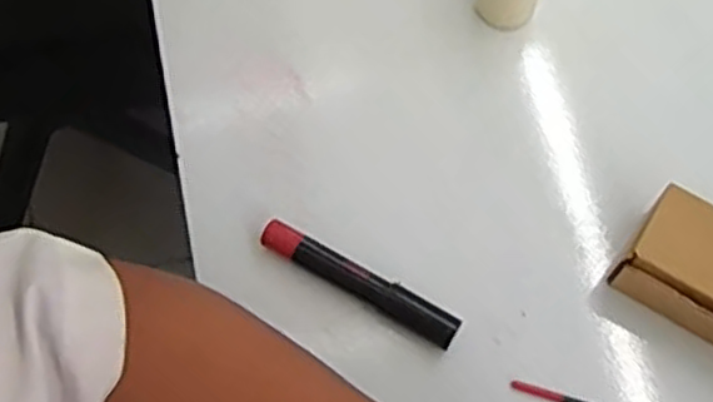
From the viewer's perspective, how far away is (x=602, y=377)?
405 mm

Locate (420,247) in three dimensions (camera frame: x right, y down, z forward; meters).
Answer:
(0.034, 0.024, 0.441)

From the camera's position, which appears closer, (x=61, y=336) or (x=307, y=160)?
(x=61, y=336)

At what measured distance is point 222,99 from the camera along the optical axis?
47.9 cm

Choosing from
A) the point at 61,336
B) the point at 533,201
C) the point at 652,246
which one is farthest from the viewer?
the point at 533,201

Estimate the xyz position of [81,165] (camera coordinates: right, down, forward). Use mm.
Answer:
(-393, -50, 1244)

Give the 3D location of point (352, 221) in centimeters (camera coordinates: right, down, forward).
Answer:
(-0.2, 1.1, 44.8)

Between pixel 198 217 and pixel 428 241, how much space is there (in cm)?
12.0

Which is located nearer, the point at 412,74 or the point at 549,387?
the point at 549,387

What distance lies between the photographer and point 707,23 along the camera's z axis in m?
0.507

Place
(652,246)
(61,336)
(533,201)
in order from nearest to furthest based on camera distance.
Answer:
(61,336) < (652,246) < (533,201)

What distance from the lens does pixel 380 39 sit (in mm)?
488

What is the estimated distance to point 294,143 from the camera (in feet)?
1.523

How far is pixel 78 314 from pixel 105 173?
941mm

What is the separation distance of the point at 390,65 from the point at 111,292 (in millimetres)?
204

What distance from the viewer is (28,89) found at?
3.452 feet

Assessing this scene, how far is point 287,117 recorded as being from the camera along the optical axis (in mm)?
472

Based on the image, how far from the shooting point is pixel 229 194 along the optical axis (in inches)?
17.79

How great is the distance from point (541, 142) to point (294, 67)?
0.144 m

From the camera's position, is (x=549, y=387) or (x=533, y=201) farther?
(x=533, y=201)

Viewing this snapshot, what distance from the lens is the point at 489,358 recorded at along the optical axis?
0.413m

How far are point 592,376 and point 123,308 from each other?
22.1cm

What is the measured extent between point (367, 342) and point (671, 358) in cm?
15.1
